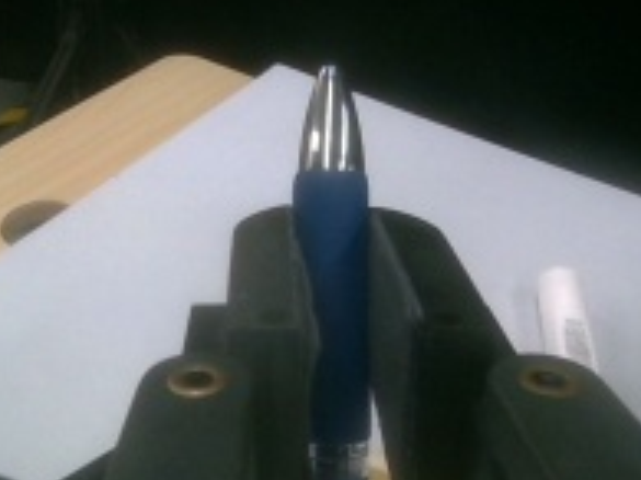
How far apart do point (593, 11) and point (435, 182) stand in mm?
454

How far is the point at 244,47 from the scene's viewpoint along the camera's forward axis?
47.28 inches

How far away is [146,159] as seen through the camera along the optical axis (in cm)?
46.3

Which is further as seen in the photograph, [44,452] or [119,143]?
[119,143]

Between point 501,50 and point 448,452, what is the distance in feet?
2.929

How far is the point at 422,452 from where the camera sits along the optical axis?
0.244 ft

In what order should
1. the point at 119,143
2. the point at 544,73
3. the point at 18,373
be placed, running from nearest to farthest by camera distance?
the point at 18,373 < the point at 119,143 < the point at 544,73

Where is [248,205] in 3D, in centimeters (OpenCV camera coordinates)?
(-4.6, -2.1, 44.1)

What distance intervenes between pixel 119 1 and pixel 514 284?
120.2 cm

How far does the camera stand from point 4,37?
1489 millimetres

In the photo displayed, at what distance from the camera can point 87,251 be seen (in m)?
0.390

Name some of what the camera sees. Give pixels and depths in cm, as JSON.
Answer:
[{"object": "blue pen", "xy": [333, 258], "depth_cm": 9.2}]

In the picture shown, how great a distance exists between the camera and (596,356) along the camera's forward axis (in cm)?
35.9

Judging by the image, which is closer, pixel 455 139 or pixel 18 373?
pixel 18 373

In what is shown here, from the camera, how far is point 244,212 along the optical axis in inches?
17.12

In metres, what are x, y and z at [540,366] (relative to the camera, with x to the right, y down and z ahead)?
(0.021, 0.012, 0.072)

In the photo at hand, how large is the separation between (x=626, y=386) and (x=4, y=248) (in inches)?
13.83

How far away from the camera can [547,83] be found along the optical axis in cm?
88.7
